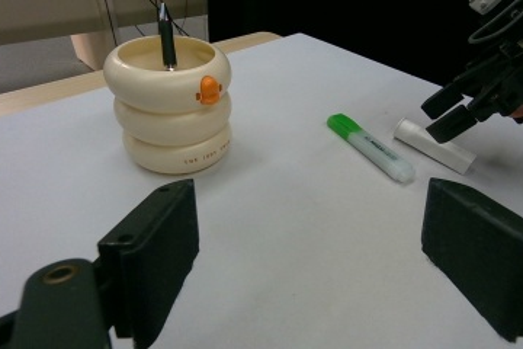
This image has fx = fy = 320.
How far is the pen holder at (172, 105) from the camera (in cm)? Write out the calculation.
Real size ≈ 9.6 cm
Edges: (114, 104), (230, 104)
Size in pixels = 230 − 114 = 116 px
Distance from the camera = focal length × real size ÷ size in pixels = 320 × 9.6 ÷ 116 = 26.5 cm
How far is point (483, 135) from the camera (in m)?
0.41
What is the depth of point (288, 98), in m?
0.43
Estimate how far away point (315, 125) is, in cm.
38.8
